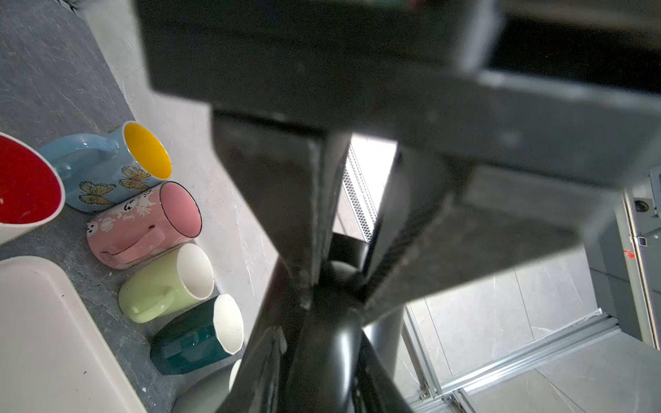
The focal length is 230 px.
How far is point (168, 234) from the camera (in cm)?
31.4
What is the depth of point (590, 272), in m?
0.688
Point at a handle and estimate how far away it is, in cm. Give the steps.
Pixel: (67, 154)
Opposite edges: (71, 134), (87, 168)
Apparent size = √((87 - 71)² + (168 - 134)²) = 38 px
True size ≈ 4.0 cm
Distance = focal length · true size / apparent size = 230 · 4.0 / 38 = 24.2 cm
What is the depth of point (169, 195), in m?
0.342
